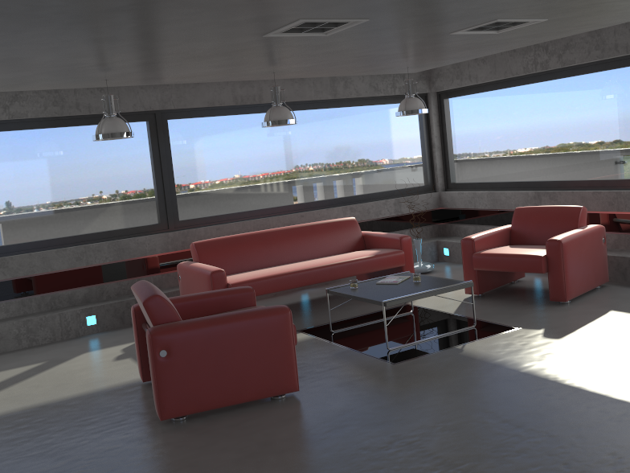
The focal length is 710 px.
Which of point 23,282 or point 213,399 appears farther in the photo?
point 23,282

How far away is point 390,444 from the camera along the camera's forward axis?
427cm

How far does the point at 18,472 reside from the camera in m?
4.37

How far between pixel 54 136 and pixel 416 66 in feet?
14.1

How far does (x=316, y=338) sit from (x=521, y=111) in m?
4.58

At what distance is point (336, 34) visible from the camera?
5482 mm

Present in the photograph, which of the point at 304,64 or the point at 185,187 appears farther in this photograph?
the point at 185,187

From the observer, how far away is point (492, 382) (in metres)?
5.16

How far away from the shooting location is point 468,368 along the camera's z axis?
18.1 ft

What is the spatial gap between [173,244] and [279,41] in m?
3.88

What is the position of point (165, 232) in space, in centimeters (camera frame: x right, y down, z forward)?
(-183, -5, 869)

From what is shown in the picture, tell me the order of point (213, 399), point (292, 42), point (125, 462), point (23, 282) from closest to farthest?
point (125, 462) → point (213, 399) → point (292, 42) → point (23, 282)

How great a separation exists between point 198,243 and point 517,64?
15.2ft

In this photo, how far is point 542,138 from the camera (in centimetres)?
920

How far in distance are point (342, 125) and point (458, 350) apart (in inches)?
190

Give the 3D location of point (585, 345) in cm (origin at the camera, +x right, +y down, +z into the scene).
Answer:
(216, 87, 580)

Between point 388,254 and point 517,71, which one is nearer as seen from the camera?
point 388,254

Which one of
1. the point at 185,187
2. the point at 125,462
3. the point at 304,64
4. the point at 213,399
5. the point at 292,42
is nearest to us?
the point at 125,462

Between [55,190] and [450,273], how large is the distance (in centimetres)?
503

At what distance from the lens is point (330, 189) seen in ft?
32.8

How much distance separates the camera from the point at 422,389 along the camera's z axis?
515 centimetres

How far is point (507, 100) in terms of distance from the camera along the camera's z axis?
9.60 metres

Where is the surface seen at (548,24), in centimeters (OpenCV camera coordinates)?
(201, -183, 615)
